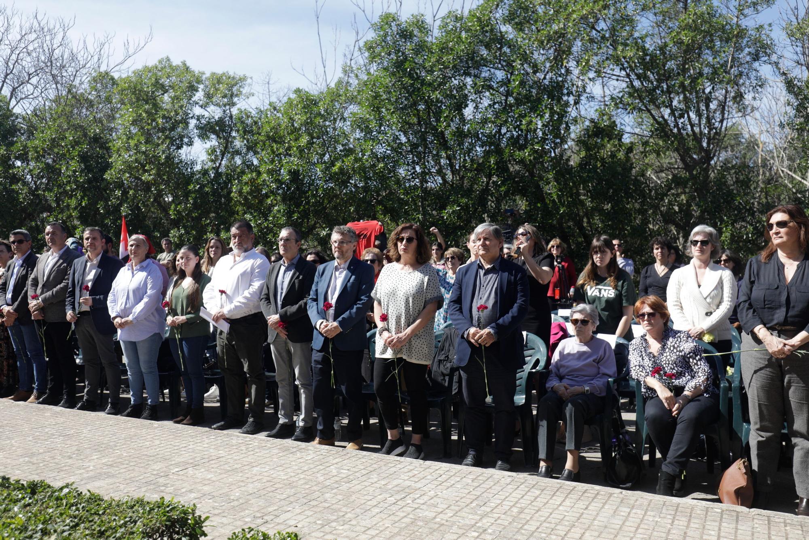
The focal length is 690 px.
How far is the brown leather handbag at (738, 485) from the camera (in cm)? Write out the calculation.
Edges: (740, 458), (741, 506)
Actual span ≈ 32.5 cm
Apparent span = √((741 − 740)² + (506 − 458)²) = 48 px
Depth = focal length × actual span ÷ apparent span = 690 × 32.5 ÷ 48 = 467.2 cm
